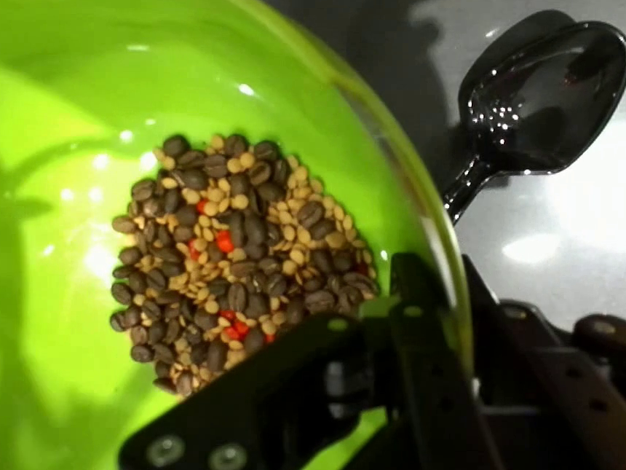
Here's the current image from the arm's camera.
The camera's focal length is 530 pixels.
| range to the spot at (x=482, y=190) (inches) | 11 |
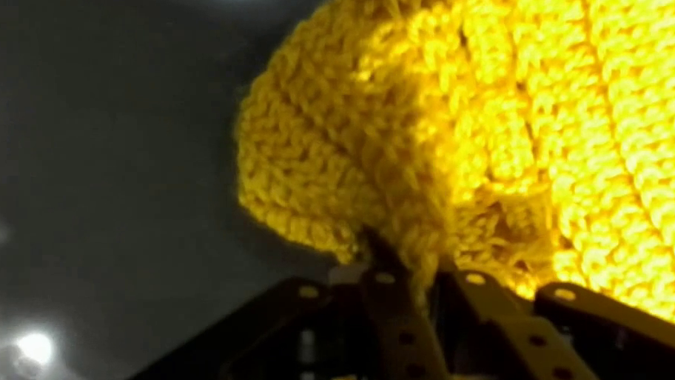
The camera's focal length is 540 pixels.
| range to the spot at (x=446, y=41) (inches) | 6 |
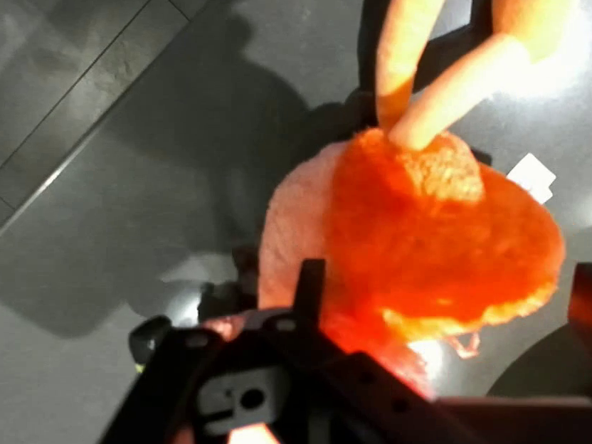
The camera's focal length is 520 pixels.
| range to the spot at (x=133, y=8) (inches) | 42 |
